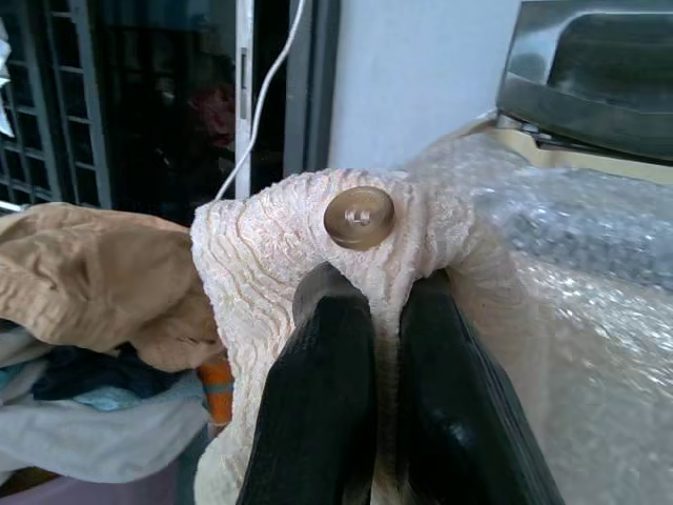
**Question:** Let me check the distance from point (285,147) to the large tan button at (358,218).
**Answer:** Roughly 883 mm

**Question:** In this picture, how far from the camera is the large tan button at (358,218)?
**Answer:** Roughly 78 mm

**Question:** What is the direct line distance between point (165,452) and point (606,325)?
**Answer:** Roughly 412 mm

